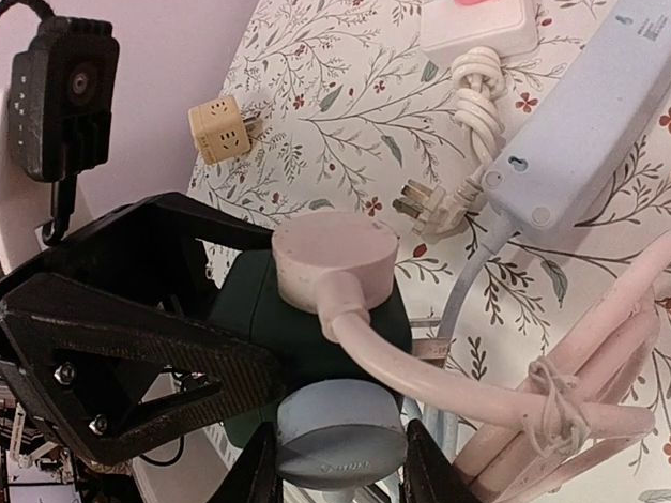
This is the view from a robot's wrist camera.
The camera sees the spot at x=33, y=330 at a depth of 7.1 centimetres.
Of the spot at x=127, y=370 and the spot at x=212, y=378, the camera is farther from the spot at x=127, y=370.
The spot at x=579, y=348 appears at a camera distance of 6.0 centimetres.
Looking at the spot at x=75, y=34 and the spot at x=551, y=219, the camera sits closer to the spot at x=75, y=34.
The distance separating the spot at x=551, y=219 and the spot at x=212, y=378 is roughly 13.7 centimetres.
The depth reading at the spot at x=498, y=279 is 19.7 centimetres.
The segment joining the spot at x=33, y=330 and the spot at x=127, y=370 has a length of 4.5 centimetres.
